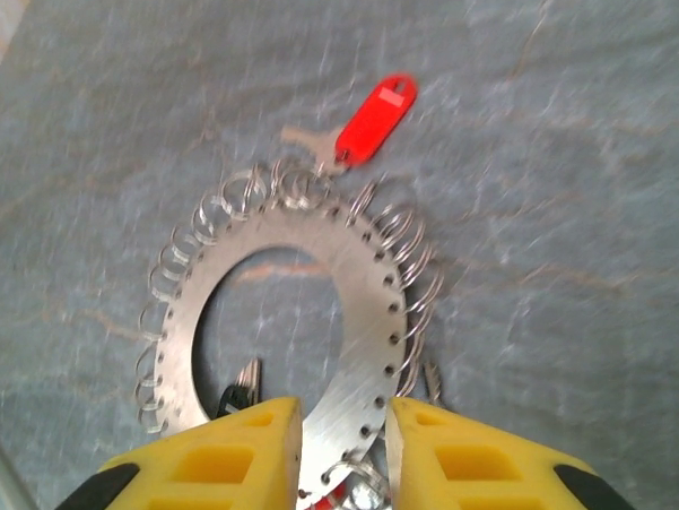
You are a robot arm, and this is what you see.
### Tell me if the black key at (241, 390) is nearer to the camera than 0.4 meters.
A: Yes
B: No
A

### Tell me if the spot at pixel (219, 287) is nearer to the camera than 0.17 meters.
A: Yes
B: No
B

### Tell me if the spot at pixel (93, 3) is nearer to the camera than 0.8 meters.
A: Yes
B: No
A

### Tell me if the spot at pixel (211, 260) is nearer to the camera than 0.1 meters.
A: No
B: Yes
A

